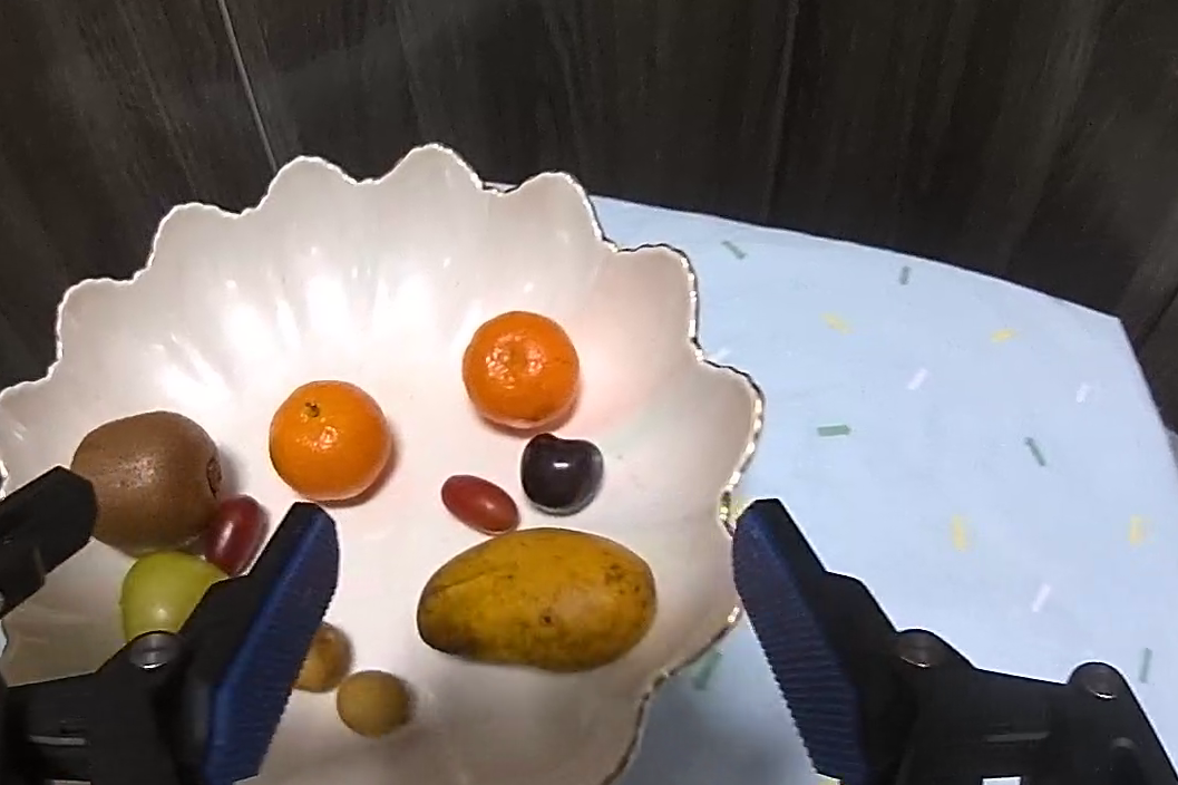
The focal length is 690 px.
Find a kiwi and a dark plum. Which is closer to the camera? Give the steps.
Kiwi: pixel (140, 475), depth ≈ 21.4 cm
Dark plum: pixel (560, 473), depth ≈ 23.9 cm
Depths: 21.4 < 23.9
Answer: kiwi
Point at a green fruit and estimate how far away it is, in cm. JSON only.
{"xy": [164, 590], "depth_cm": 18.6}
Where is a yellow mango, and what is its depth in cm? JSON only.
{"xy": [538, 597], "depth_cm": 18.7}
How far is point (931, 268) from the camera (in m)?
0.33
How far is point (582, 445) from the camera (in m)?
0.24
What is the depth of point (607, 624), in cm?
18.2
